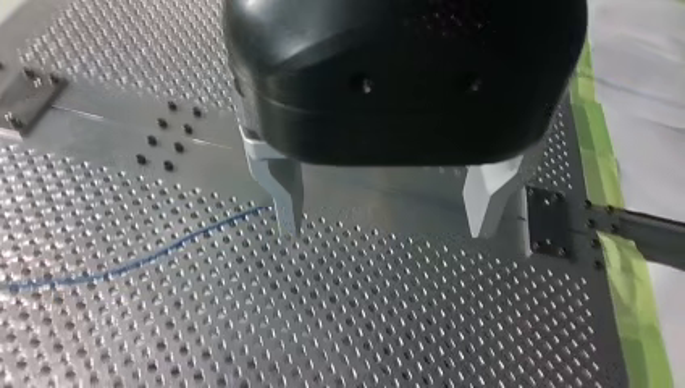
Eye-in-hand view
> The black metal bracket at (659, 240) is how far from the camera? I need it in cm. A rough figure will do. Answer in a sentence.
The camera is separated from the black metal bracket at (659, 240) by 61 cm.
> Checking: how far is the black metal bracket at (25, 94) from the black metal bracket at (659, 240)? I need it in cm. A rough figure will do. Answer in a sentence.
As the crow flies, the black metal bracket at (25, 94) to the black metal bracket at (659, 240) is 78 cm.
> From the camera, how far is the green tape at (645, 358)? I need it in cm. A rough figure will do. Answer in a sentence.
Relative to the camera, the green tape at (645, 358) sits at a depth of 51 cm.
